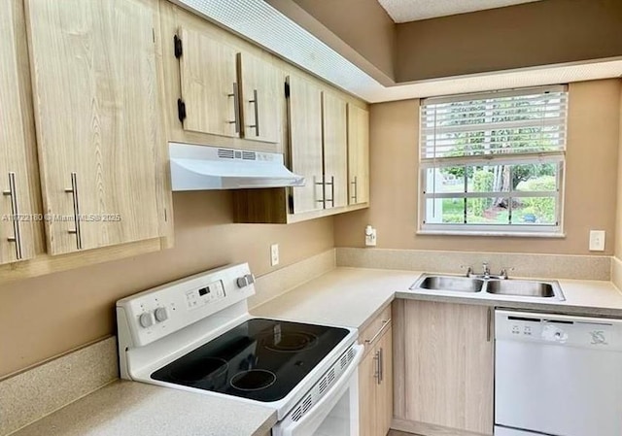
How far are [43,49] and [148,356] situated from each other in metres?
1.06

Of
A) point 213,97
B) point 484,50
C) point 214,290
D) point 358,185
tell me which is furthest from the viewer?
point 358,185

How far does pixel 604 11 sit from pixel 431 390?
7.51 ft

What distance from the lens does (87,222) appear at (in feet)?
3.50

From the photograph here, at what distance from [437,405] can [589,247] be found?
138 centimetres

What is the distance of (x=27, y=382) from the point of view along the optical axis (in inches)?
47.4

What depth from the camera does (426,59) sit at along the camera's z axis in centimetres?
255

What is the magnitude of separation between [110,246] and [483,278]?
2441 millimetres

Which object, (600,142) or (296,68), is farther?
(600,142)

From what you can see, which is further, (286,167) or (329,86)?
(329,86)

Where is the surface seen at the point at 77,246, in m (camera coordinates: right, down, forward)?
(-0.57, 0.07, 1.04)

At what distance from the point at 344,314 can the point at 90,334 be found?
117 centimetres

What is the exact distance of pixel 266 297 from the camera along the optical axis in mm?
2395

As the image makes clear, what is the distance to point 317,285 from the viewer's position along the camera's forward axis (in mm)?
2719

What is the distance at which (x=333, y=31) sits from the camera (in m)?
1.76

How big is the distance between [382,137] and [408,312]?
4.29 ft

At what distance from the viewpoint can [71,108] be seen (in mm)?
1025

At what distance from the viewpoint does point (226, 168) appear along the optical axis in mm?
1529

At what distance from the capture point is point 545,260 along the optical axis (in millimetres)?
2795

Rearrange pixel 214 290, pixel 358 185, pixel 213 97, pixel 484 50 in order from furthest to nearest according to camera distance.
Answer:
pixel 358 185
pixel 484 50
pixel 214 290
pixel 213 97

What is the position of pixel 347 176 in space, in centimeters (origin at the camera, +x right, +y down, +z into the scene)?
(23, -27, 274)

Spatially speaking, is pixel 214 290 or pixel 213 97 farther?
pixel 214 290

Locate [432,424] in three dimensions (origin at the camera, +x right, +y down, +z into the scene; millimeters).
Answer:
(753, 1277, 2631)
